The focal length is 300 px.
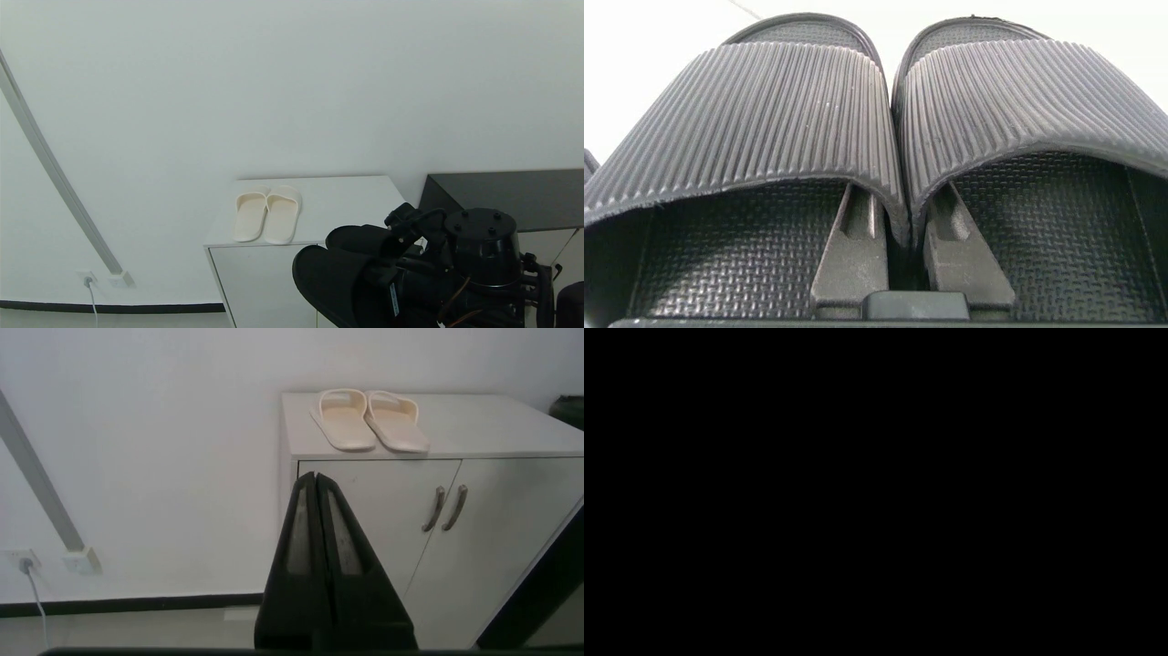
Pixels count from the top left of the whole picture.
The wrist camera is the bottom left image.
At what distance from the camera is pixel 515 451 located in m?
0.382

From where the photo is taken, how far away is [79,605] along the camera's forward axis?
0.783 meters

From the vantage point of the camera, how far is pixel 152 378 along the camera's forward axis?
0.501 m

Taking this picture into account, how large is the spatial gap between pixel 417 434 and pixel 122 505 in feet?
1.915

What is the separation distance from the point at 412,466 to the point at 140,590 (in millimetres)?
743

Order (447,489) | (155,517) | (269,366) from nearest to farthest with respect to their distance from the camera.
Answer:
(447,489)
(269,366)
(155,517)

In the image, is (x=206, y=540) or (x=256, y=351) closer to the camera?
(x=256, y=351)

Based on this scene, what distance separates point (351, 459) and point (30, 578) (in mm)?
824

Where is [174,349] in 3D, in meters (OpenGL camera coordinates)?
(-0.188, 0.237, -0.481)

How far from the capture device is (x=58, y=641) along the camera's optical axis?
0.753m

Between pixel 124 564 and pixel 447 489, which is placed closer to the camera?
pixel 447 489

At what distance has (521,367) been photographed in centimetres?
57.0

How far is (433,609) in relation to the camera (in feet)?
1.900

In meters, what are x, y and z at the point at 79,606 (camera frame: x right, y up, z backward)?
(-0.562, -0.301, -0.787)

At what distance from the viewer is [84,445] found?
21.69 inches

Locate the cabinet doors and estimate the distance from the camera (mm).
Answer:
(429, 510), 418 mm

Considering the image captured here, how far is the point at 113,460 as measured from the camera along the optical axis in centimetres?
57.2

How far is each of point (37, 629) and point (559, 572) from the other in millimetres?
1237
